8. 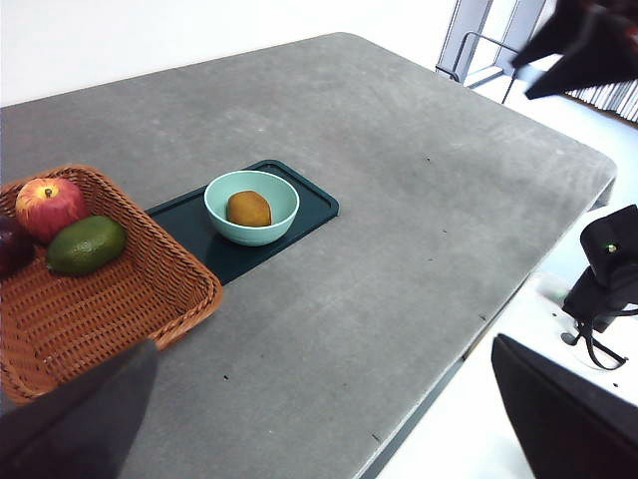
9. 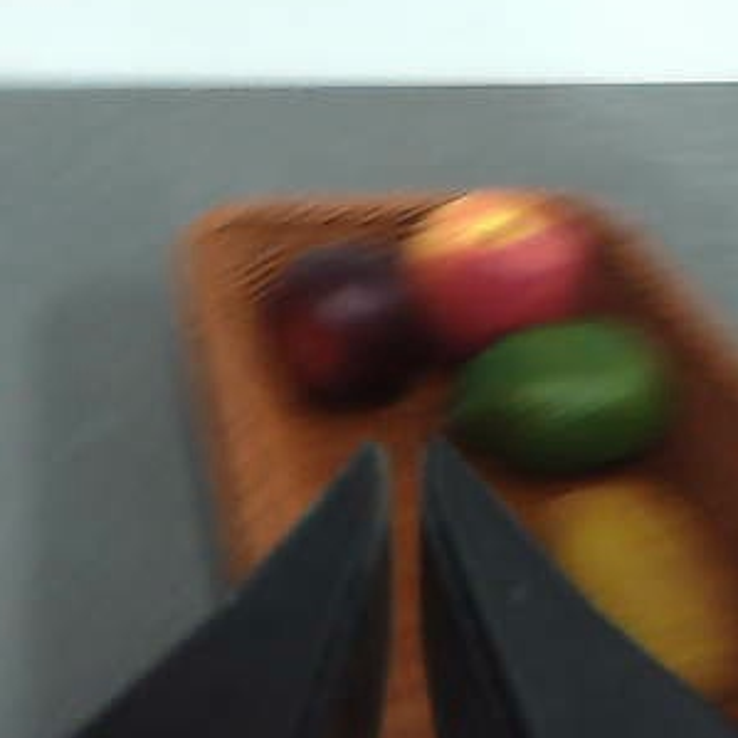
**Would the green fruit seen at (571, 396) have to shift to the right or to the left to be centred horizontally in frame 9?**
left

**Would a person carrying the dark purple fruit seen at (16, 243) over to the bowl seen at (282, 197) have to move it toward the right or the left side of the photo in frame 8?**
right

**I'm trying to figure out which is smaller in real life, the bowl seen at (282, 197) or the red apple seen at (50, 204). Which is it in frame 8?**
the red apple

